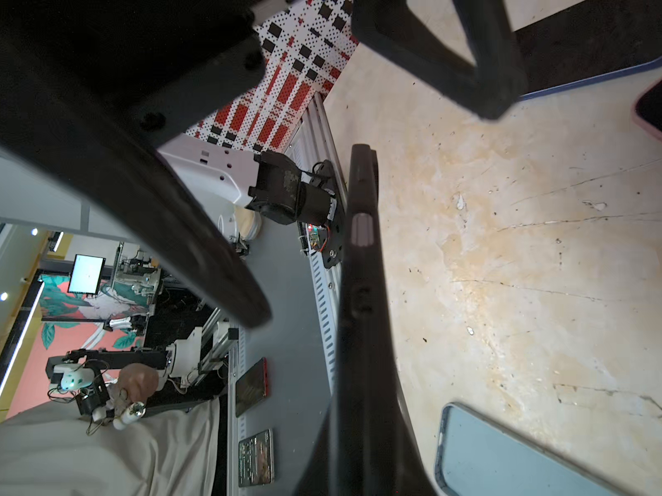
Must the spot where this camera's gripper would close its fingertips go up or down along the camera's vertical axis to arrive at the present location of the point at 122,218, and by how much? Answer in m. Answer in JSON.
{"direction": "up", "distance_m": 0.054}

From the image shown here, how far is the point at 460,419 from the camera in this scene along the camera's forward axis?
0.251m

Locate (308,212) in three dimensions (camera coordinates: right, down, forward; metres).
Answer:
(-0.034, -0.055, 0.455)

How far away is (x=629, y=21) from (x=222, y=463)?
3.726ft

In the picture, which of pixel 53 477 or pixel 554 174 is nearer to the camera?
pixel 554 174

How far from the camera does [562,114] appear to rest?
0.728 ft

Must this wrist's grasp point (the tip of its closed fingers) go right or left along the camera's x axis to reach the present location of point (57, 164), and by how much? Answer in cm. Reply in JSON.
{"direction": "left", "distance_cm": 5.5}

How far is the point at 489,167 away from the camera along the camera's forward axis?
0.880 ft

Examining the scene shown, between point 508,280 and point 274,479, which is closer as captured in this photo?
point 508,280

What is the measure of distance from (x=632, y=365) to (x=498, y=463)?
123 mm

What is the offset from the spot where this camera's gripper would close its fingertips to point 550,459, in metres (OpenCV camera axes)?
(0.152, 0.096, 0.096)

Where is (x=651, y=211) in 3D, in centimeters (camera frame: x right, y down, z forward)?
(21.7, -2.3, 16.7)

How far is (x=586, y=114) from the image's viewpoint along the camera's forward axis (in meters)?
0.206

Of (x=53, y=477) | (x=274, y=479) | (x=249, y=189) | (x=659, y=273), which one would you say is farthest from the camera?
(x=53, y=477)

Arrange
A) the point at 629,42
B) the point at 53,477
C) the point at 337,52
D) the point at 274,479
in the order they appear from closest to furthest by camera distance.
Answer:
the point at 629,42, the point at 274,479, the point at 337,52, the point at 53,477

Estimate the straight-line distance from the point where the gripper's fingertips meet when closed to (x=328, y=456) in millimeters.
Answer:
50

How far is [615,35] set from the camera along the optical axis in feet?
0.634

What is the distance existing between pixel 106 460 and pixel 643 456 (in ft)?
3.567

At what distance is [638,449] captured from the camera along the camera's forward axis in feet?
0.519

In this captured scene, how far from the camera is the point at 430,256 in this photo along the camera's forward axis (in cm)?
31.2

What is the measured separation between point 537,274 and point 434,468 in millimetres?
197

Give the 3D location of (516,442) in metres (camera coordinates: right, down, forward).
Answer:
(0.148, 0.145, 0.211)

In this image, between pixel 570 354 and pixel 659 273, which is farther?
pixel 570 354

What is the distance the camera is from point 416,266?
325mm

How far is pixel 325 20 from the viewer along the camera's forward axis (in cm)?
54.7

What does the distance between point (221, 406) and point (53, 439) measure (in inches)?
15.44

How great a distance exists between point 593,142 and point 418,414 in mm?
284
